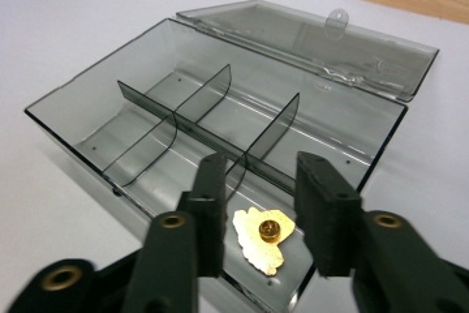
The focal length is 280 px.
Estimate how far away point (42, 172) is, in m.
0.20
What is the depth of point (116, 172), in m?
0.17
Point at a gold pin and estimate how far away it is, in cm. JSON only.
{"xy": [265, 227], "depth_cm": 15.5}
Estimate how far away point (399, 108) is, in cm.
14.9
